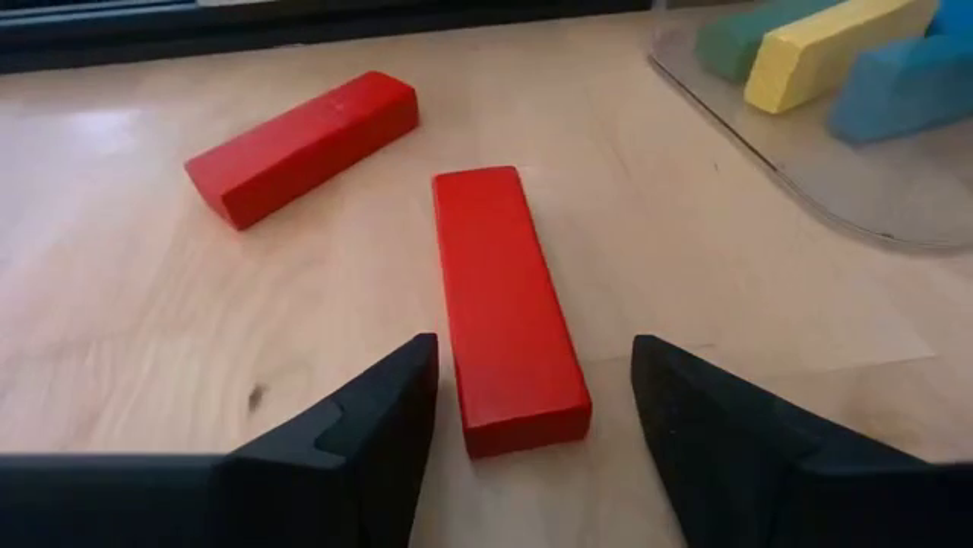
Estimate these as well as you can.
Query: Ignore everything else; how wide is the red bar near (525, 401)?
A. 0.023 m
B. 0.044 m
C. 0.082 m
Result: A. 0.023 m
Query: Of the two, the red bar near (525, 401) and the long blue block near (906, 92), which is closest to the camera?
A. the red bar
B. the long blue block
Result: A. the red bar
